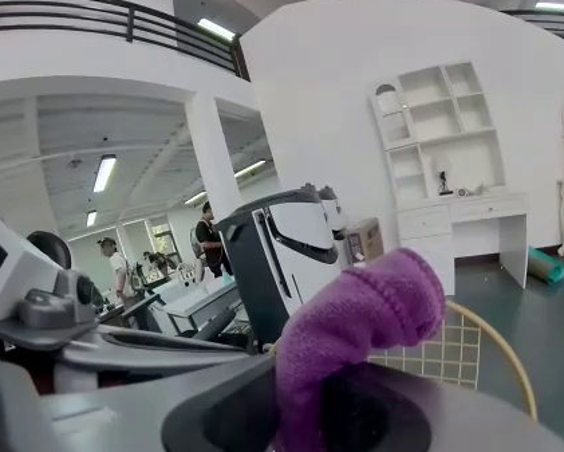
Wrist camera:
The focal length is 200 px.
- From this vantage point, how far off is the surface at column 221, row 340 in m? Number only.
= 0.83
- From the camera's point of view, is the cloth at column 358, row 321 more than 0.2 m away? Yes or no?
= no
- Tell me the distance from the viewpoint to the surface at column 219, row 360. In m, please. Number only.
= 0.10
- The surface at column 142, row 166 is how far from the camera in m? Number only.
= 3.46
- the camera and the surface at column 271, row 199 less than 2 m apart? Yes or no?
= yes
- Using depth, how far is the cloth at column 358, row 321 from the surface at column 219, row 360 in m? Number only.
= 0.08
